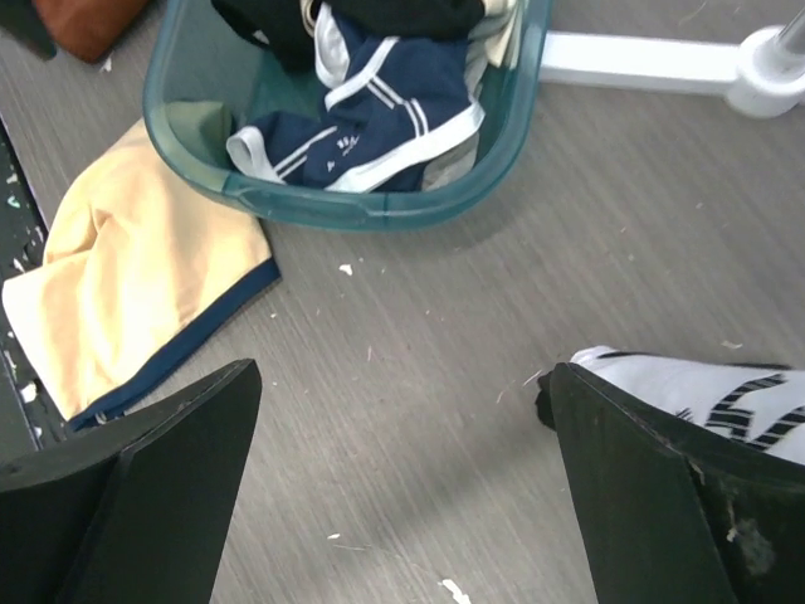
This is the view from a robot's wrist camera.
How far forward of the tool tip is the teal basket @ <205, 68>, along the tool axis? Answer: About 0.305 metres.
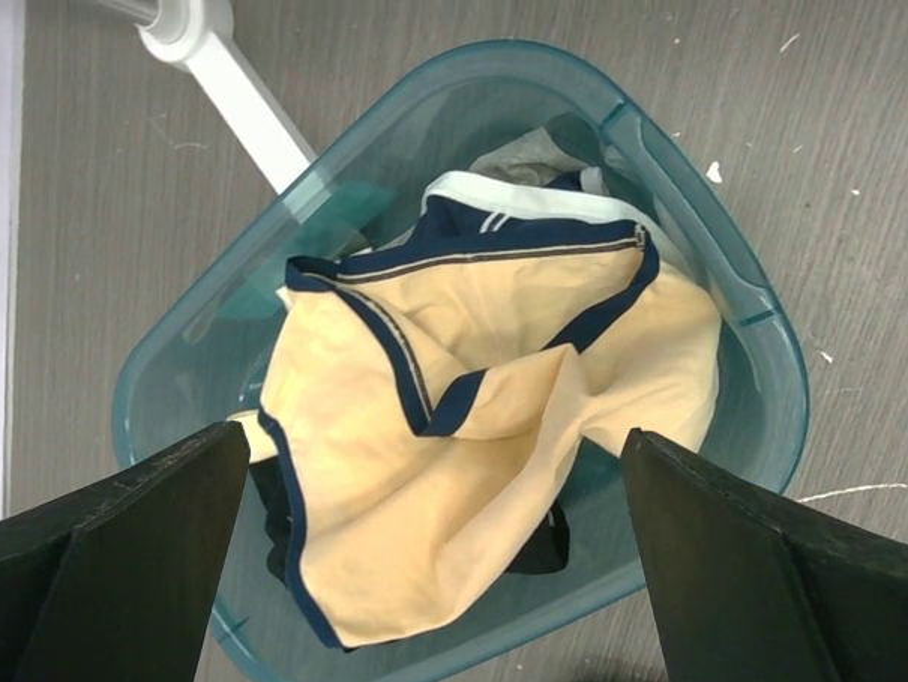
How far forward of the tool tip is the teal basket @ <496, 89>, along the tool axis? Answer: About 0.198 metres.
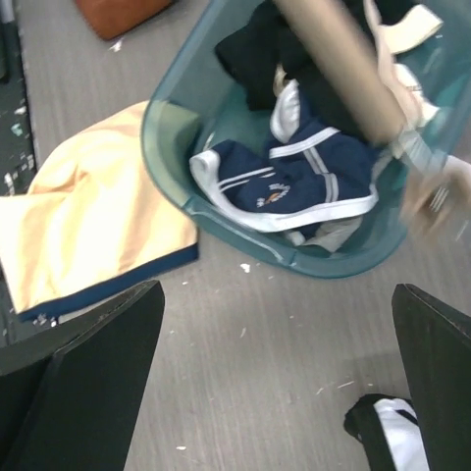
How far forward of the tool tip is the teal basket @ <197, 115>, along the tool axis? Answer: About 0.294 metres.
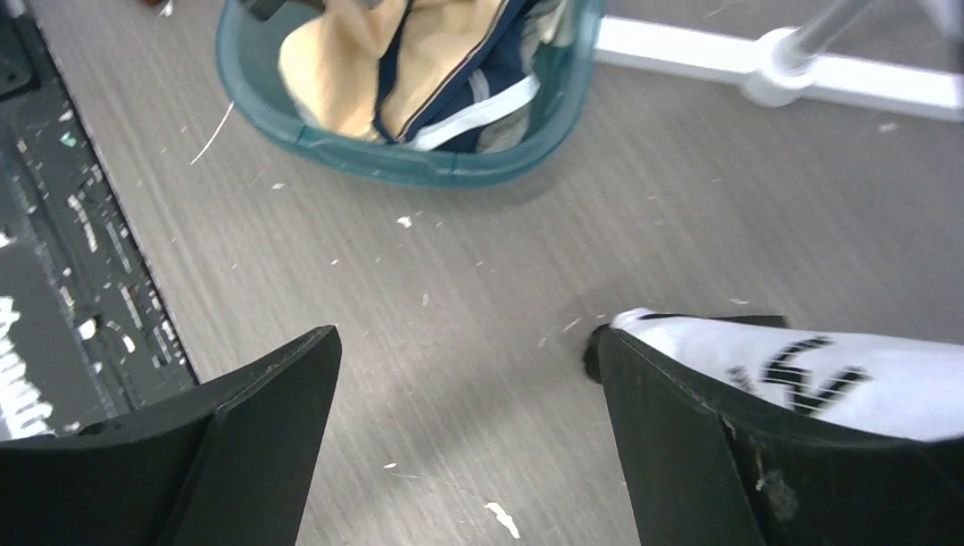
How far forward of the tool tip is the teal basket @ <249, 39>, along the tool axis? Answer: About 0.260 metres.
